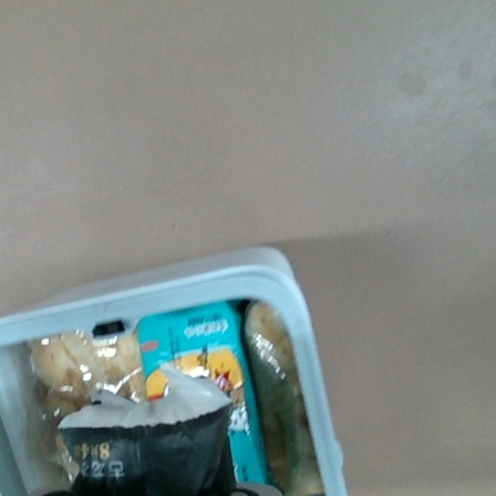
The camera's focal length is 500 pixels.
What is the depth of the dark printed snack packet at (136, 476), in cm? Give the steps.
Real size ≈ 3.2 cm
Endpoints: (80, 474), (215, 479)
Size in pixels = sqrt((215 - 80)^2 + (479 - 474)^2) = 135 px
Depth = focal length * real size / size in pixels = 500 * 3.2 / 135 = 11.9 cm
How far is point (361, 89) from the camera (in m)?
0.263
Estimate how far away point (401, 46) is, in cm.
25.7
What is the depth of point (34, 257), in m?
0.311
